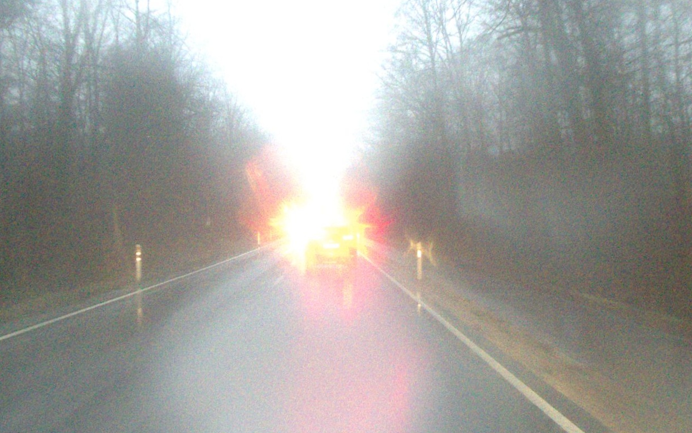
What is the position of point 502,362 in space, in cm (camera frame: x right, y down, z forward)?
(180, 160, 1033)

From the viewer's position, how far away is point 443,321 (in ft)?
50.3

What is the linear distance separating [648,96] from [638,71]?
733mm

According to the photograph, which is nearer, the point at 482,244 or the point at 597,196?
the point at 597,196

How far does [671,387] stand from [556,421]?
2.17 metres

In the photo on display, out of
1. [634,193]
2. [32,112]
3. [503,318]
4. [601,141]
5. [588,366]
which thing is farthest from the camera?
[601,141]

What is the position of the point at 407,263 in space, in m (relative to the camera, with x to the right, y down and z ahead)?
(1.84, 1.33, 27.06)

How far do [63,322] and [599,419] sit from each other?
10986 millimetres

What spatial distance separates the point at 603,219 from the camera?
34568mm

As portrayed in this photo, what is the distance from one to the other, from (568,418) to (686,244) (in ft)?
59.1

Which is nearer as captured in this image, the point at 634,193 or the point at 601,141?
the point at 634,193

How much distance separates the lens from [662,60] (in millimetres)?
24056

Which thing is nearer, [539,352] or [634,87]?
[539,352]

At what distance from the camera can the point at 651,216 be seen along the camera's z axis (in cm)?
2486

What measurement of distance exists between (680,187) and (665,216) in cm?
153

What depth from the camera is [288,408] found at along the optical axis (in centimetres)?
757

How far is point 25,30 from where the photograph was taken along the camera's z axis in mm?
31767

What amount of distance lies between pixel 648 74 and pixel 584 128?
33.8 ft

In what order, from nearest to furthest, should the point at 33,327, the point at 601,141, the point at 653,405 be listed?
the point at 653,405 < the point at 33,327 < the point at 601,141

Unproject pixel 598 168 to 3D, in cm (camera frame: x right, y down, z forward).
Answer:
(967, -175, 3436)

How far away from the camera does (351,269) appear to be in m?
29.6

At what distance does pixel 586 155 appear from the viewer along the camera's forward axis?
3459 centimetres

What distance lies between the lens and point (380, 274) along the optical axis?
29360 millimetres
